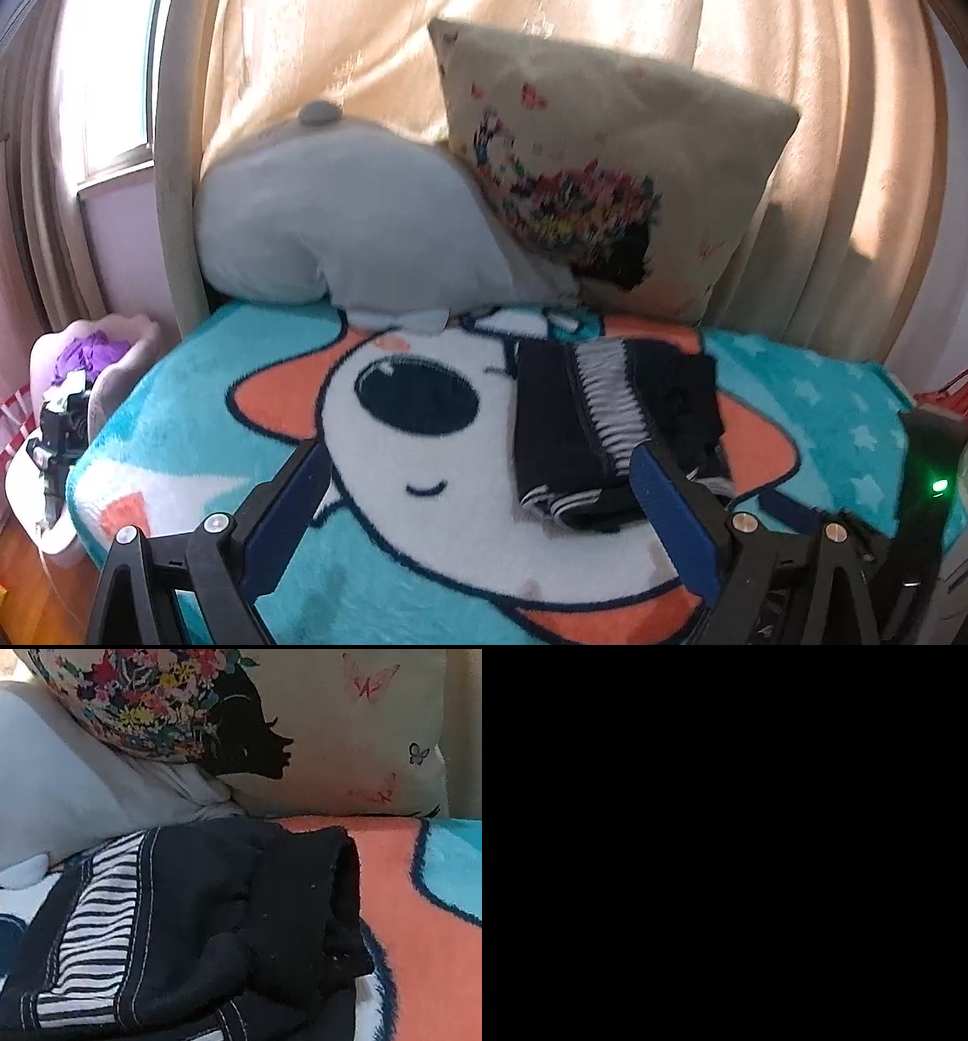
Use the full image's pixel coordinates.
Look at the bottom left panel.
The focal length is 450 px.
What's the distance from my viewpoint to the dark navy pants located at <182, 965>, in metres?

0.164 metres

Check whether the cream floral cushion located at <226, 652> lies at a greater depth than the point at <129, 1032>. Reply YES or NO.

YES

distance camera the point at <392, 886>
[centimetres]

26.4 centimetres

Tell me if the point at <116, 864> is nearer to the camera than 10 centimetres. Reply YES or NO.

NO

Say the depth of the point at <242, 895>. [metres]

0.189 metres

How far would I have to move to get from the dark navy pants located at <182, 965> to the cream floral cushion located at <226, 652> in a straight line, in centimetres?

20.8 centimetres

